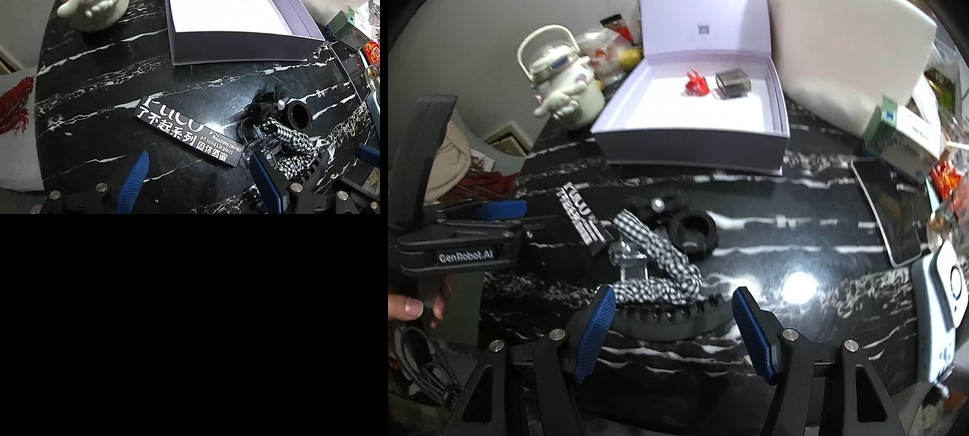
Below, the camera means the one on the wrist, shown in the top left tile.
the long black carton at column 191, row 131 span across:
2.4 centimeters
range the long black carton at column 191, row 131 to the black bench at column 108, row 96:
10.9 centimeters
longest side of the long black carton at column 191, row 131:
11.6 centimeters
